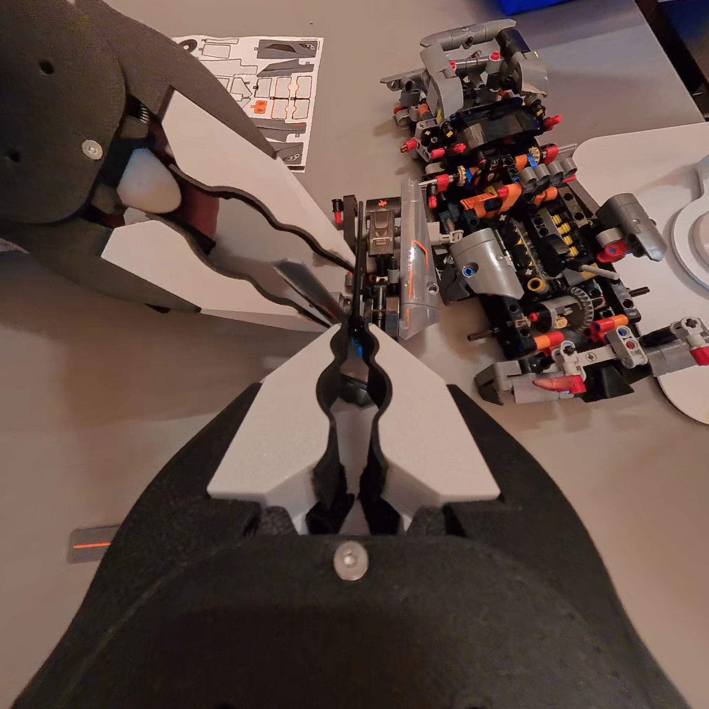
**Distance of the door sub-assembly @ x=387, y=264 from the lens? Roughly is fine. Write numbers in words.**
Eighteen centimetres

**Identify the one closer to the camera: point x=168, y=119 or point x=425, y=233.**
Point x=168, y=119

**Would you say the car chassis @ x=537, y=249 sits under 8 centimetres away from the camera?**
Nope

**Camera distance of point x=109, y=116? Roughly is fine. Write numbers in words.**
Eleven centimetres

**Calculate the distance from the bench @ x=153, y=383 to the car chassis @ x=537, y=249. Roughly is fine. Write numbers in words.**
Twenty-six centimetres

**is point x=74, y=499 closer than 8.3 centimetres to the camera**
Nope

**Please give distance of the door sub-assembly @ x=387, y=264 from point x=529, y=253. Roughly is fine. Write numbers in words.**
Nine centimetres

